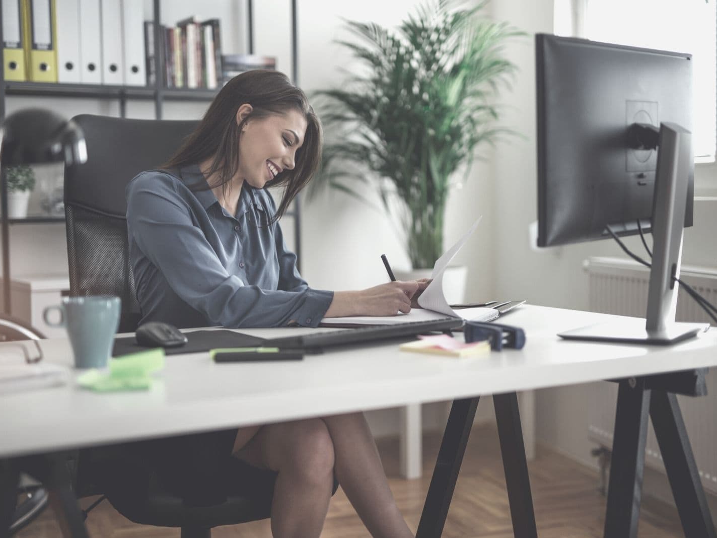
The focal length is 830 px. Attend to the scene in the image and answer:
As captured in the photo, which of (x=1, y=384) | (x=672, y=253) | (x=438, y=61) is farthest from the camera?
(x=438, y=61)

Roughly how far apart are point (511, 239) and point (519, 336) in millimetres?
2336

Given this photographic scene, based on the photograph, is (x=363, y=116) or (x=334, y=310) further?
(x=363, y=116)

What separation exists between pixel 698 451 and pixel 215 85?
196 centimetres

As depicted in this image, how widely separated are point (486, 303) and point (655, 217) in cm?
45

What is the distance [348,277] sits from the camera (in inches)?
132

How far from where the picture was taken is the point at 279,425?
136 cm

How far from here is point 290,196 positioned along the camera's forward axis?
6.25 feet

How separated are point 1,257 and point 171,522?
74.7 inches

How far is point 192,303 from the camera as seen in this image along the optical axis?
57.1 inches

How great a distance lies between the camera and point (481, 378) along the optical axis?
101cm

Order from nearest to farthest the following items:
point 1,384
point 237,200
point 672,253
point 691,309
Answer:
1. point 1,384
2. point 672,253
3. point 237,200
4. point 691,309

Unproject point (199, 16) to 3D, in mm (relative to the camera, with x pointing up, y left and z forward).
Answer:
(943, 593, 3078)

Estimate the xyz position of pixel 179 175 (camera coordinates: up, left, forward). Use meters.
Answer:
(0.19, 0.37, 1.68)

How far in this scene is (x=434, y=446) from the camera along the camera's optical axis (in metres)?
3.33

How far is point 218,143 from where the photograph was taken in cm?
175

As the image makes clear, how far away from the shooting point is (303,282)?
1.92 m

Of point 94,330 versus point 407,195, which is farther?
point 407,195

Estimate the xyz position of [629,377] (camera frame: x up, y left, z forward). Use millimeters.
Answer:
(-158, -396, 1210)

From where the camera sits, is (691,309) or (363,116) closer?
(691,309)

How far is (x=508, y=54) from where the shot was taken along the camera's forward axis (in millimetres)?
3389

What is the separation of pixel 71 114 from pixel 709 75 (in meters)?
2.09

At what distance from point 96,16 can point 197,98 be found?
49 cm
